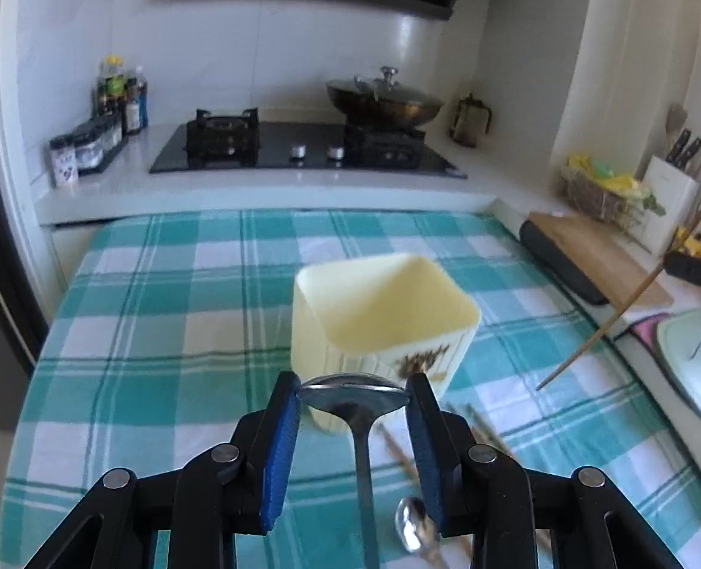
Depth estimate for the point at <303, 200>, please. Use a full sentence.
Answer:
The estimated depth of the point at <303, 200> from the camera is 28.2 inches.
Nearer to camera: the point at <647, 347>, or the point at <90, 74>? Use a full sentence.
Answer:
Of the point at <647, 347> and the point at <90, 74>, nearest the camera position is the point at <647, 347>.
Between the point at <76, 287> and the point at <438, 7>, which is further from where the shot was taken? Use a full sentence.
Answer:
Looking at the point at <438, 7> and the point at <76, 287>, the one further back is the point at <438, 7>.
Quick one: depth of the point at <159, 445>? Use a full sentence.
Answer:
In this image, the depth of the point at <159, 445> is roughly 12.2 inches.
